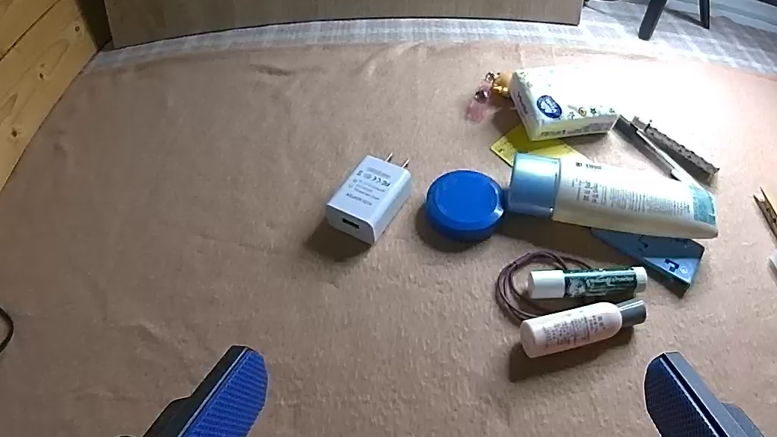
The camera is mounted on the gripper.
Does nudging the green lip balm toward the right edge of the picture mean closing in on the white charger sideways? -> no
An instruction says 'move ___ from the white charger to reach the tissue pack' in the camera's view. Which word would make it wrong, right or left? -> left
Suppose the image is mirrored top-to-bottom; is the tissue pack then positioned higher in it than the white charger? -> no
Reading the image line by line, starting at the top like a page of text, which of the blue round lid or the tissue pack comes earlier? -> the tissue pack
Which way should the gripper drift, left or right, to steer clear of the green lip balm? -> left
